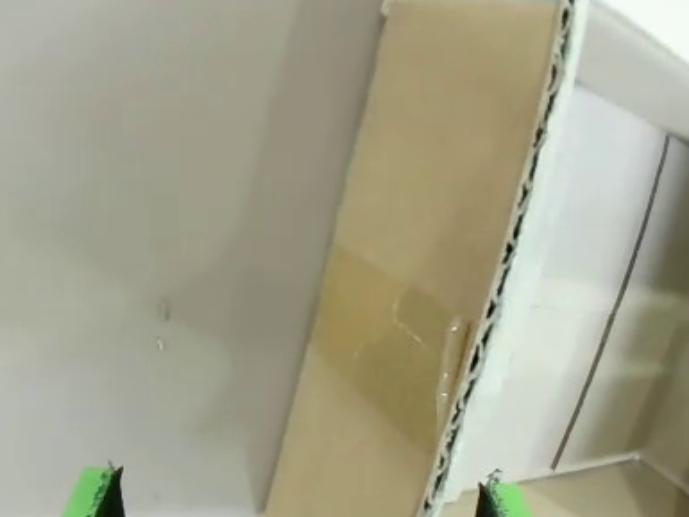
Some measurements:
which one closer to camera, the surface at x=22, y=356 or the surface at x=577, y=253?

surface at x=22, y=356

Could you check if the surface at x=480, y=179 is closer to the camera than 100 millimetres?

No

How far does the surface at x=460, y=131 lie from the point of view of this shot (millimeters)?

213

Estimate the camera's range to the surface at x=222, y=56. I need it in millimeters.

231

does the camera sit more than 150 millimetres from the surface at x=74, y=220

Yes

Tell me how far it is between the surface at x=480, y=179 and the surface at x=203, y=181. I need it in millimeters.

105

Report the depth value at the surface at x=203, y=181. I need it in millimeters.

242

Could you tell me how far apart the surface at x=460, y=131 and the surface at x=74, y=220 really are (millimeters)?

139

